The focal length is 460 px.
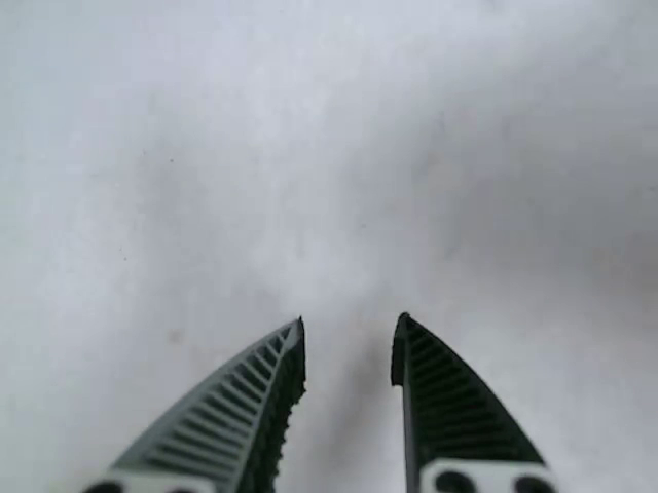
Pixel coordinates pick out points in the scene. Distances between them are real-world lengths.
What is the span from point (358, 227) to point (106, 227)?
0.315 feet

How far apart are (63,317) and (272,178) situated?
9.4 cm

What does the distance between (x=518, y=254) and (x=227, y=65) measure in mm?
122

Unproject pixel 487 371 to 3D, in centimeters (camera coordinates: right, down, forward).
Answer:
(4.4, 3.5, 12.9)

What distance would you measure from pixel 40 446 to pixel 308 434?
0.10 metres

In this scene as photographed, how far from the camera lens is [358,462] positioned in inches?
5.28

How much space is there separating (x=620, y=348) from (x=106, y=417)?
16.0 centimetres

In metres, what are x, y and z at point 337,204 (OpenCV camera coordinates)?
(0.003, -0.013, 0.151)

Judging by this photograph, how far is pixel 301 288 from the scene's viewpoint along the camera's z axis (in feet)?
0.49

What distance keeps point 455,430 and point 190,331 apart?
0.10m

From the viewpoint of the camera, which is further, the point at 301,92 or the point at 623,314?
the point at 301,92

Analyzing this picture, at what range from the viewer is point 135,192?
6.84 inches

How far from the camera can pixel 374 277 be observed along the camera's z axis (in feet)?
0.47

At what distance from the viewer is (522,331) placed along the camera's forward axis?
129 mm

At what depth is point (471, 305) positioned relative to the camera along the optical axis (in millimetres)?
134

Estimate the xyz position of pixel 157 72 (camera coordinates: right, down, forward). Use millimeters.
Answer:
(-66, -67, 181)

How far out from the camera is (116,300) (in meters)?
0.17

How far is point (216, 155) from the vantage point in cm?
16.8

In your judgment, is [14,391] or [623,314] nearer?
[623,314]

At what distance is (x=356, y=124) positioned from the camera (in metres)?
0.15
